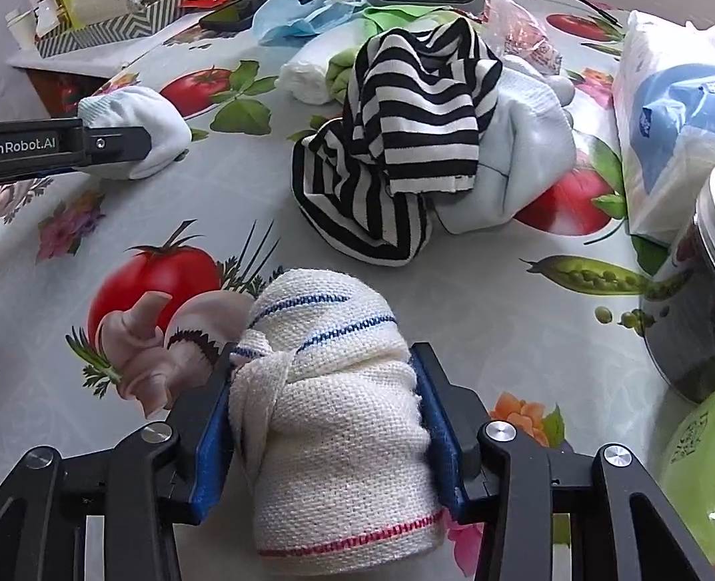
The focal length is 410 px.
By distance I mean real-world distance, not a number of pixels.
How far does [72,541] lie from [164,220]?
6.17 inches

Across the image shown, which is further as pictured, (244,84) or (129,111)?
(244,84)

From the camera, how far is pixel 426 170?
12.5 centimetres

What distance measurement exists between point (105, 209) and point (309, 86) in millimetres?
134

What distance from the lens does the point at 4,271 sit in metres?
0.175

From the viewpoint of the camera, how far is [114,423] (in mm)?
126

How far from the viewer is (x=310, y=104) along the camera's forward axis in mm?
221

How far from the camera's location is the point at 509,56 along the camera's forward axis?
0.156m

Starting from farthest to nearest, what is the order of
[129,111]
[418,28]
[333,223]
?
[418,28], [129,111], [333,223]

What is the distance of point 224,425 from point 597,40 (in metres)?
0.388

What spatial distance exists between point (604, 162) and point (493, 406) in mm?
142

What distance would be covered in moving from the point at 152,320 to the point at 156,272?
0.024m

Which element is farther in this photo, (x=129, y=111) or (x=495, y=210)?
(x=129, y=111)

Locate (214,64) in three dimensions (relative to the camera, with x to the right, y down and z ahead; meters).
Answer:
(-0.112, -0.178, 0.274)

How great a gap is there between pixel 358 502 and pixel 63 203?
239 mm

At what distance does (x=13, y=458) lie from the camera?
115 millimetres

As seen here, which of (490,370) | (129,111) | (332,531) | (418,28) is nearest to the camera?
(332,531)

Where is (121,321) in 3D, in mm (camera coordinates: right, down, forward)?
(-97, 15, 150)

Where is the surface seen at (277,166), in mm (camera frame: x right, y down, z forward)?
(-39, -60, 192)

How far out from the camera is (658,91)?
12.3 cm

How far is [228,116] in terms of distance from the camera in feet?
0.741

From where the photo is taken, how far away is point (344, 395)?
8.1 cm

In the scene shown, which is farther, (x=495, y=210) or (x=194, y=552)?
(x=495, y=210)
